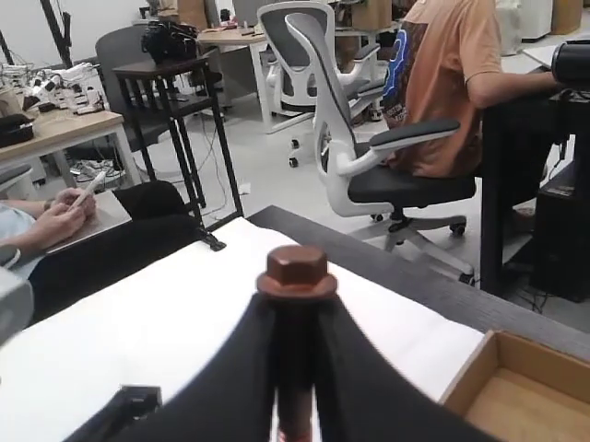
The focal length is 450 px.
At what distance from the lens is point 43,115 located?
187.4 centimetres

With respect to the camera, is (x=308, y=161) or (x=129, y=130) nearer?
(x=129, y=130)

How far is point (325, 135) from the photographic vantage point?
1632 millimetres

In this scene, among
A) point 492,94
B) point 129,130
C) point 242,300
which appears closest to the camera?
point 242,300

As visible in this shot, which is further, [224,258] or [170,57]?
[170,57]

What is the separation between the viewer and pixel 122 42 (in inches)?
108.90

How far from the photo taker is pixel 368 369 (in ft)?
0.263

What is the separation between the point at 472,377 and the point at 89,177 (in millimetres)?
2715

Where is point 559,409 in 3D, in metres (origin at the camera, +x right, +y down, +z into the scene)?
(0.230, 0.182, 0.397)

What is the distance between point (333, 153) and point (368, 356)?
147.5 centimetres

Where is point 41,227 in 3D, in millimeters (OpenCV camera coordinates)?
(-642, 69, 1156)

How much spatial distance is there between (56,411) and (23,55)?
3.941m

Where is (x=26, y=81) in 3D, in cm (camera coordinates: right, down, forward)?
(-108.1, -48.1, 183.2)

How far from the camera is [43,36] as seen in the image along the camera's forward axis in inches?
147.07

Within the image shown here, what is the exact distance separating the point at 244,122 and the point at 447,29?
2986 mm

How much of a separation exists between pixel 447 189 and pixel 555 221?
0.343m

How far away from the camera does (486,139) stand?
4.236 feet

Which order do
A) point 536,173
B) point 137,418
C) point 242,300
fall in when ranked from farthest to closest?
point 536,173 > point 242,300 > point 137,418

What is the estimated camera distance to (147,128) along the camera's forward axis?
229.5 centimetres

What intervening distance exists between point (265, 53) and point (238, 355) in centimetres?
363.3

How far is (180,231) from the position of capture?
120.4 centimetres

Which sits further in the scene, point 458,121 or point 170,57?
point 170,57

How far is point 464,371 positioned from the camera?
1.314 feet
